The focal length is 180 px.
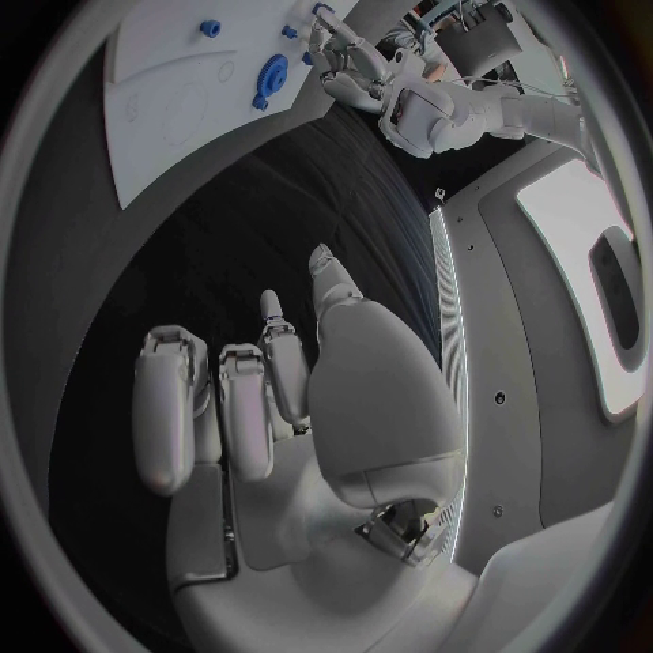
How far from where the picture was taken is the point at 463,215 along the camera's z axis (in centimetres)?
203.5

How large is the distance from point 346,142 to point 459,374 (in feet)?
6.073

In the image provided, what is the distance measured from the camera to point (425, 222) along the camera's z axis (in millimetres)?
2359

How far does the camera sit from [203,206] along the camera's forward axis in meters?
0.462

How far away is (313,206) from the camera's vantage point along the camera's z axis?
31.23 inches

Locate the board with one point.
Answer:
[177,70]

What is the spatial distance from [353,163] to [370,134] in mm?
1385

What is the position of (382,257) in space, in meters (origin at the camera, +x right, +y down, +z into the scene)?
(0.393, -0.354, 1.106)

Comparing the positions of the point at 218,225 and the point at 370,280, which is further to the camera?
the point at 370,280

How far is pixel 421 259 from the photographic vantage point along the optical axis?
5.486ft

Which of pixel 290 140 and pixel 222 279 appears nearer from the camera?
pixel 222 279

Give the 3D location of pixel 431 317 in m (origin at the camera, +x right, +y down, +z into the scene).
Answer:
(0.989, -0.065, 1.472)

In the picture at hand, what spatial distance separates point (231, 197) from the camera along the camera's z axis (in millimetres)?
535

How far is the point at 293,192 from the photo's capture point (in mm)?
730

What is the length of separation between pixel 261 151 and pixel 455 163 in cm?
321.7

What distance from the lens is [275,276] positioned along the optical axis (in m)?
0.582

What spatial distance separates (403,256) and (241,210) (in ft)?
4.061

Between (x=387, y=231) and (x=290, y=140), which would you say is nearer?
(x=290, y=140)
